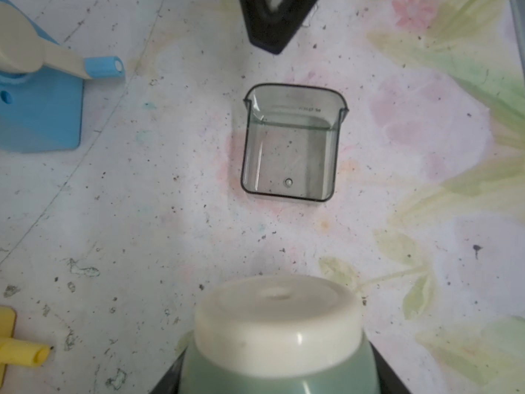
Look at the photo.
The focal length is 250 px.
Query: Along the approach direction, how far is the blue pencil sharpener at column 6, row 81 past the fingertips?
Result: 6.9 cm.
Query: What's the planar correction from the current tool axis to the blue pencil sharpener at column 6, row 81?
Result: I'd say 13.0 cm to the left and 8.7 cm up.
